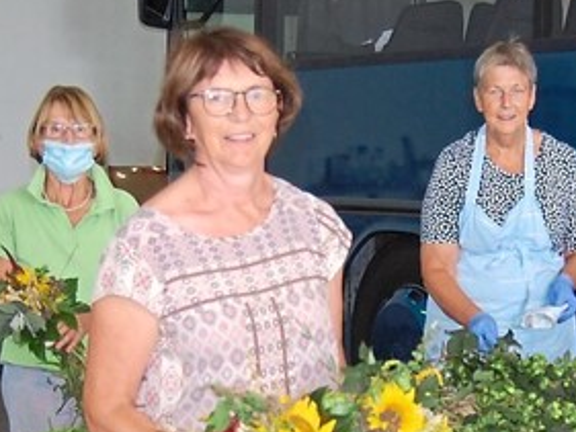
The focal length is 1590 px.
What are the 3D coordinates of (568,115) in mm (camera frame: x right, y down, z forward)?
(1125, -405, 6345)

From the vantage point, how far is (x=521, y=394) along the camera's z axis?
3.50 m

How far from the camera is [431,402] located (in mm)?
2871

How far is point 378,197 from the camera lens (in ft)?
24.7

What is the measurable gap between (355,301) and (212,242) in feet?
16.0

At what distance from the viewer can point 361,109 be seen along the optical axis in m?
7.58

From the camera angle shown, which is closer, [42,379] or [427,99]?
[42,379]

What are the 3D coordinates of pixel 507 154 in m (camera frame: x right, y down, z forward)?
(0.68, -0.19, 4.90)

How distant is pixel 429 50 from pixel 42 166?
2531 millimetres

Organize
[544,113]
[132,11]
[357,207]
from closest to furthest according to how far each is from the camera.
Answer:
[544,113], [357,207], [132,11]

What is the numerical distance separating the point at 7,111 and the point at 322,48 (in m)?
4.93

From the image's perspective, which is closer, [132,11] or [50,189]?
[50,189]

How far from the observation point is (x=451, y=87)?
22.9 feet

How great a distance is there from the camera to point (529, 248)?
4.88m

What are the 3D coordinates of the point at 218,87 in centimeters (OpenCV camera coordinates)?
(-12, -23, 287)

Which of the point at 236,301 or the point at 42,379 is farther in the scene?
the point at 42,379

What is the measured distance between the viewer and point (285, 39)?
8.12 metres

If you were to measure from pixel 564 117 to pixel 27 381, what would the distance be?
8.34ft

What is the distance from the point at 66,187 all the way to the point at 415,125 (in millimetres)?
2488

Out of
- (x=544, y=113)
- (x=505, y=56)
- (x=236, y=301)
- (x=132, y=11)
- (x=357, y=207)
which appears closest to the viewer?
(x=236, y=301)

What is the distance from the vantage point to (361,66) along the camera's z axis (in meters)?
7.55

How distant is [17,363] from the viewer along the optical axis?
4.93 metres

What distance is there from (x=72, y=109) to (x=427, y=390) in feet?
7.75
